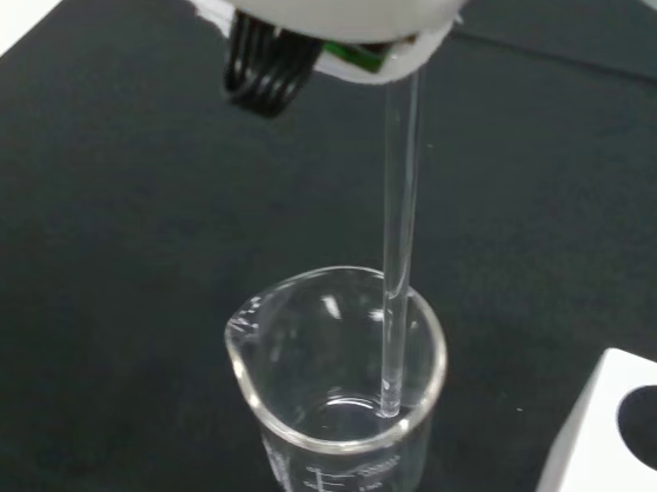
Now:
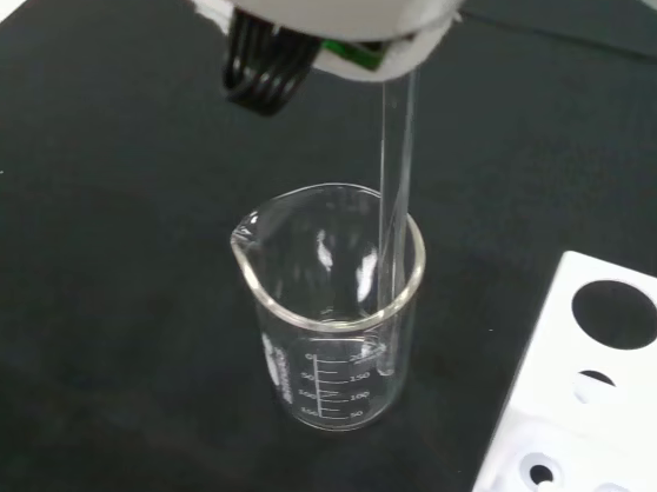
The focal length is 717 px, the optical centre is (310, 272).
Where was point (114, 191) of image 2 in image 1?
[109, 243]
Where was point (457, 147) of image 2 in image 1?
[480, 194]
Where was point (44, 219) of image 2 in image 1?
[33, 276]
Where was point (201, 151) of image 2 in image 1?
[203, 198]
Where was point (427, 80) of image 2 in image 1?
[448, 117]
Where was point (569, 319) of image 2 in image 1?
[613, 436]
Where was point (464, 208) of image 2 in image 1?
[488, 265]
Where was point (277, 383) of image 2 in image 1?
[279, 479]
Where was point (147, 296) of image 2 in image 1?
[141, 365]
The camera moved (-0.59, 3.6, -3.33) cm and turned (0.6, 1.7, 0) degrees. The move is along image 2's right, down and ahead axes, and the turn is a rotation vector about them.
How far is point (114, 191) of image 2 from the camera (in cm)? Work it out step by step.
Same point in image 1: (109, 243)
Lens distortion: small
With the camera's turn undone = (109, 243) rotated by (-0.6, -1.7, 0) degrees = (86, 250)
Disparity in y = 250 − 191 = 59 px
Pixels from centre = 250 − 272 = -22 px
Depth = (focal length × move down − pixels from centre × move ahead) ÷ disparity = (717 × 3.6 − (-22) × (-3.33)) ÷ 59 = (2581.2 − 73.26) ÷ 59 = 2507.94 ÷ 59 = 42.5 cm
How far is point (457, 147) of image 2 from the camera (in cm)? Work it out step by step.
Same point in image 1: (480, 194)
Lens distortion: small
With the camera's turn undone = (480, 194) rotated by (-0.6, -1.7, 0) degrees = (458, 202)
Disparity in y = 202 − 147 = 55 px
Pixels from centre = 202 − 272 = -70 px
Depth = (focal length × move down − pixels from centre × move ahead) ÷ disparity = (717 × 3.6 − (-70) × (-3.33)) ÷ 55 = (2581.2 − 233.1) ÷ 55 = 2348.1 ÷ 55 = 42.7 cm
